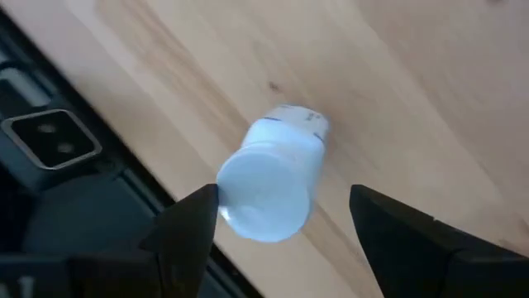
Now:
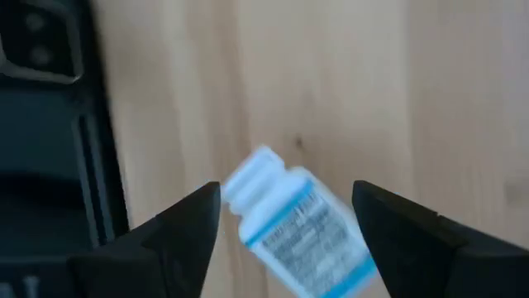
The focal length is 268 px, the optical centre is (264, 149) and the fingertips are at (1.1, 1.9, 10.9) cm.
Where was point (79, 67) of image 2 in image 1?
[96, 142]
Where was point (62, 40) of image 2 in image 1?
[73, 131]
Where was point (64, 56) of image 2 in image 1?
[83, 143]
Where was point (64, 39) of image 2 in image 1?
[73, 129]
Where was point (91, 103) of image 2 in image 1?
[122, 161]
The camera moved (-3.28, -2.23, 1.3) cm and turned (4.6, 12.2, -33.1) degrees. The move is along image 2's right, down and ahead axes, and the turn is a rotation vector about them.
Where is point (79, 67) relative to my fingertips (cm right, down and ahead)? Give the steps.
Same point in image 1: (96, 142)
Lens distortion: small
Without the rotation = (96, 142) rotated by (-4.6, -12.2, 33.1) degrees = (42, 41)
Parallax in x = 42 - 79 = -37 px
Pixels from centre = 42 - 264 = -222 px
Depth = (focal length × move right - pixels from centre × move ahead) / parallax = (268 × (-3.28) - (-222) × 1.3) / (-37) = (-879.04 - (-288.6)) / (-37) = -590.44 / (-37) = 16.0 cm
Right of the camera = (x - centre x) × depth / focal length = (79 - 264) × 16.0 / 268 = -11.0 cm
Down from the camera = (y - centre y) × depth / focal length = (67 - 149) × 16.0 / 268 = -4.9 cm
From the fingertips = (right, down, depth) - fingertips = (-11.0, -4.9, 16.0) - (1.1, 1.9, 10.9) = (-12.1, -6.8, 5.1) cm
Is that point where the fingertips would close? no
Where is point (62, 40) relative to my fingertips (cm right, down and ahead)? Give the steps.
Same point in image 1: (73, 131)
Lens distortion: small
Without the rotation = (73, 131) rotated by (-4.6, -12.2, 33.1) degrees = (24, 14)
Parallax in x = 24 - 62 = -38 px
Pixels from centre = 24 - 264 = -240 px
Depth = (focal length × move right - pixels from centre × move ahead) / parallax = (268 × (-3.28) - (-240) × 1.3) / (-38) = (-879.04 - (-312)) / (-38) = -567.04 / (-38) = 14.9 cm
Right of the camera ≈ -11.4 cm
Down from the camera ≈ -6.1 cm
From the fingertips = (right, down, depth) - fingertips = (-11.4, -6.1, 14.9) - (1.1, 1.9, 10.9) = (-12.5, -8.0, 4.0) cm
Is that point where the fingertips would close? no
